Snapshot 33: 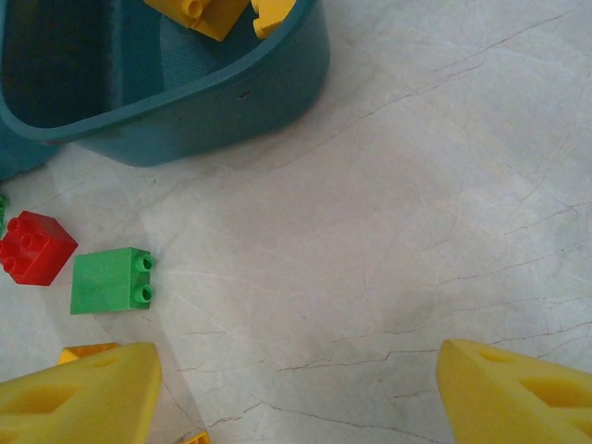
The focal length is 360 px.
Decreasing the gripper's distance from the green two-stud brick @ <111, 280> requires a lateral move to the left.
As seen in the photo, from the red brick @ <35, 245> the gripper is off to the right.
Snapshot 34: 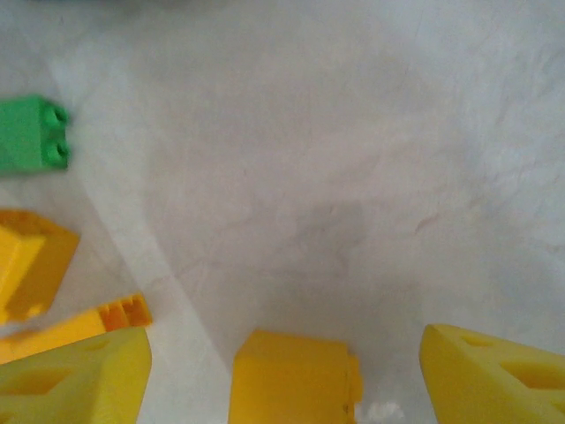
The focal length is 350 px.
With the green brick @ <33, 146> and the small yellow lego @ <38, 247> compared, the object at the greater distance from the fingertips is the green brick.
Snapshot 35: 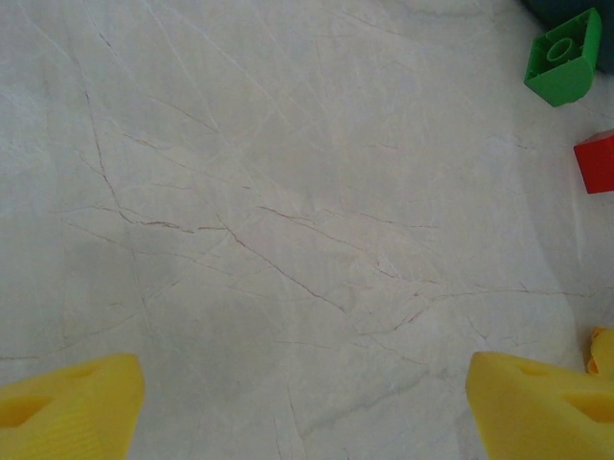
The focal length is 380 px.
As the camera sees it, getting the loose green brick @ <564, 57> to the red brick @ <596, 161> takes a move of 35 mm to the right, 51 mm down and 22 mm forward.
